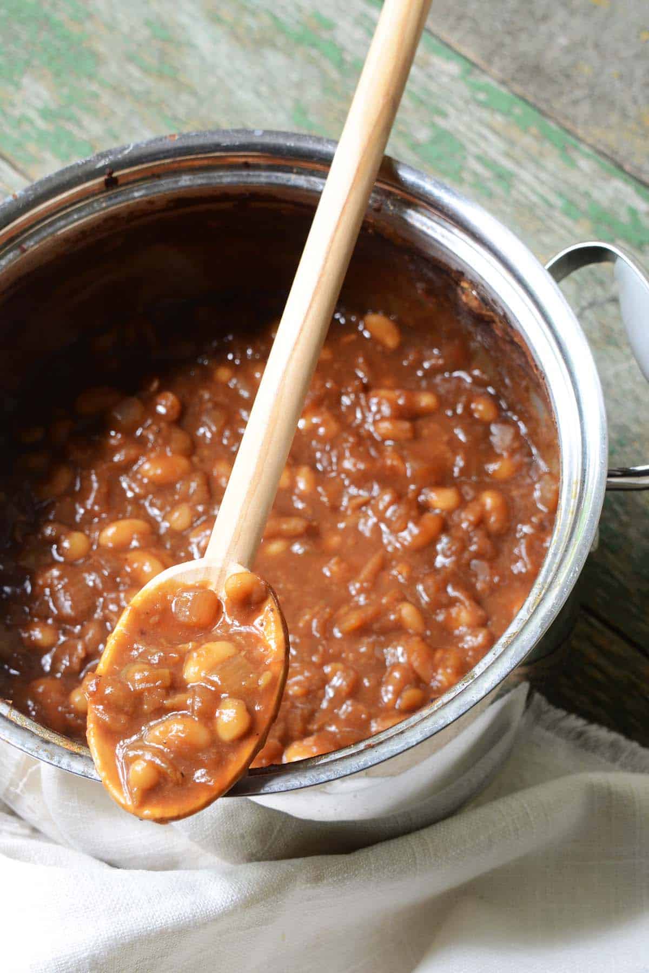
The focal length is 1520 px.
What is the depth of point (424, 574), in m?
0.465
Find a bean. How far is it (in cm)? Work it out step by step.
Location: (179, 734)
Opposite edges: (146, 732), (211, 735)
Apparent size = √((211 − 146)² + (735 − 732)²) = 65 px
Physical size ≈ 1.6 cm
Distance from the camera = focal length × physical size ÷ apparent size = 1520 × 1.6 ÷ 65 = 37.4 cm
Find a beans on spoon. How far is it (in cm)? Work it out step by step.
Location: (187, 693)
Opposite edges: (130, 812), (243, 572)
Apparent size = √((243 − 130)² + (812 − 572)²) = 265 px
Physical size ≈ 6.7 cm
Distance from the camera = focal length × physical size ÷ apparent size = 1520 × 6.7 ÷ 265 = 38.4 cm
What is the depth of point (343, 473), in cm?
48.2
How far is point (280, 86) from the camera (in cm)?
55.5
